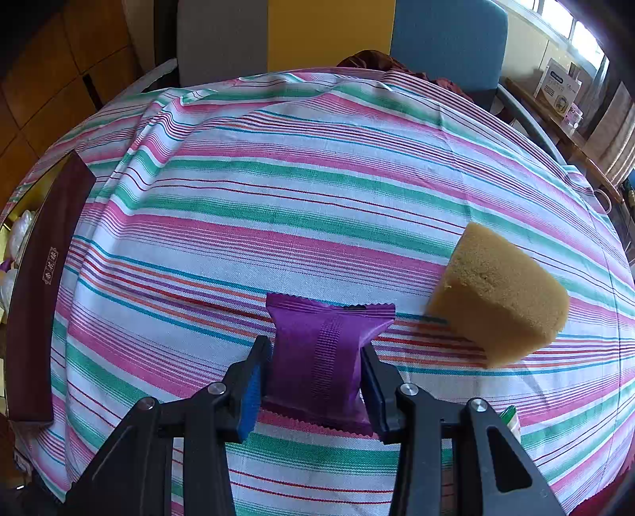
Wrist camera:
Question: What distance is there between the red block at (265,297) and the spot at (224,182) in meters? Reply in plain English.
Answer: I don't see a red block.

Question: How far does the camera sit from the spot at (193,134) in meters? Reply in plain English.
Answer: Its depth is about 0.198 meters.

